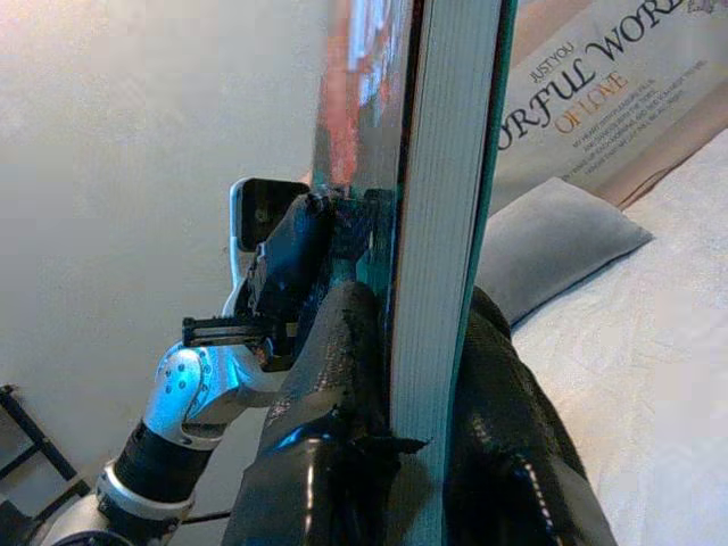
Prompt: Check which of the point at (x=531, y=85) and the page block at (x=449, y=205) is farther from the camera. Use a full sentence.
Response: Between the page block at (x=449, y=205) and the point at (x=531, y=85), the one that lies farther from the camera is the point at (x=531, y=85).

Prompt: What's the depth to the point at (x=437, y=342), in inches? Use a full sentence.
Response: The point at (x=437, y=342) appears at a camera distance of 2.5 in.

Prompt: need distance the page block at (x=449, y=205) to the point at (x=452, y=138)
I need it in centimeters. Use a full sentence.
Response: Taking depth into account, the page block at (x=449, y=205) and the point at (x=452, y=138) are 0.9 cm apart.

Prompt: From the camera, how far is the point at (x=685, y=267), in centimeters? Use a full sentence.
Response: The distance from the camera to the point at (x=685, y=267) is 61.3 cm.

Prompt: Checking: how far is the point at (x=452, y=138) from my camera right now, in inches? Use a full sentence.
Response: The point at (x=452, y=138) lies at roughly 2.5 in from the camera.

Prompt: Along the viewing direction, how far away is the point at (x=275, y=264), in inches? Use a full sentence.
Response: The estimated depth of the point at (x=275, y=264) from the camera is 7.3 in.

